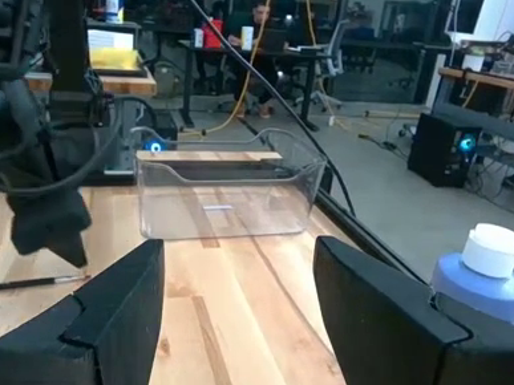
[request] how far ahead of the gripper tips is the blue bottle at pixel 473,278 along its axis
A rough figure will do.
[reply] 5 inches forward.
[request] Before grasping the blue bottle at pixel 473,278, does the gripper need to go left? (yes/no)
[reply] No
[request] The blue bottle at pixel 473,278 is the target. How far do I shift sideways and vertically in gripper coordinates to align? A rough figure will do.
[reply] 6 inches right; 3 inches down.
